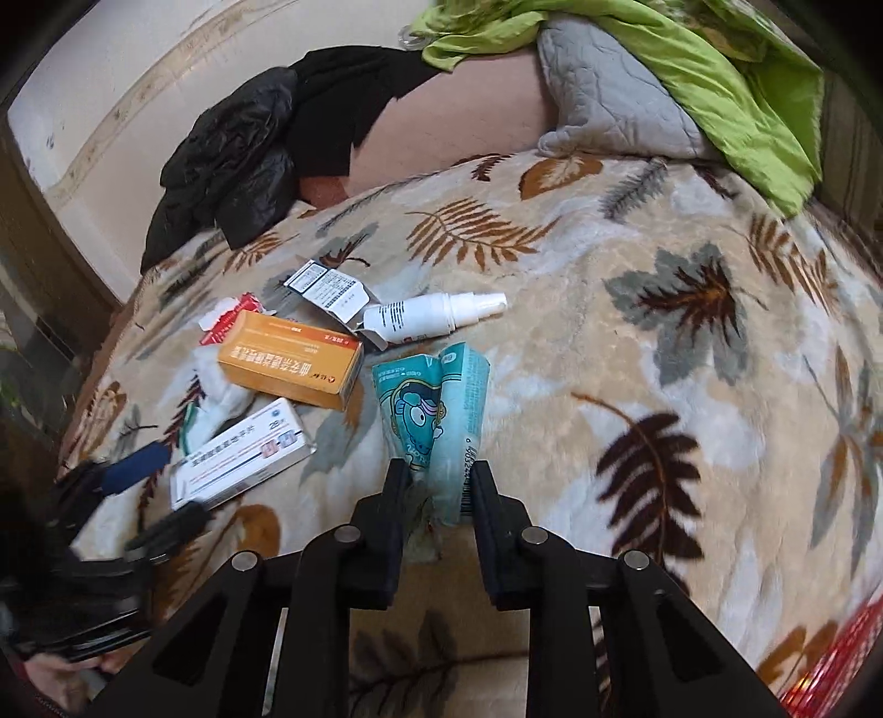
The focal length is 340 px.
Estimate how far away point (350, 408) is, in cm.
21.9
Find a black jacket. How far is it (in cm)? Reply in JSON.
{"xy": [232, 166], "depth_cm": 41.4}
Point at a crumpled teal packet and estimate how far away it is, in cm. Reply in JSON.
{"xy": [436, 398], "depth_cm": 13.2}
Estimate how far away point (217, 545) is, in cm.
17.6
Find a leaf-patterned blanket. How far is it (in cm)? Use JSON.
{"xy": [663, 332], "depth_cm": 18.3}
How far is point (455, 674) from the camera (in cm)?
10.9
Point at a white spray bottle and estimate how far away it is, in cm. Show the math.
Location: (431, 315)
Edges: (359, 332), (506, 298)
Size in the image = √((506 − 359)² + (332 − 298)²) = 151 px
Physical size ≈ 10.3 cm
Depth = focal length × physical size / size in the image = 340 × 10.3 / 151 = 23.2 cm
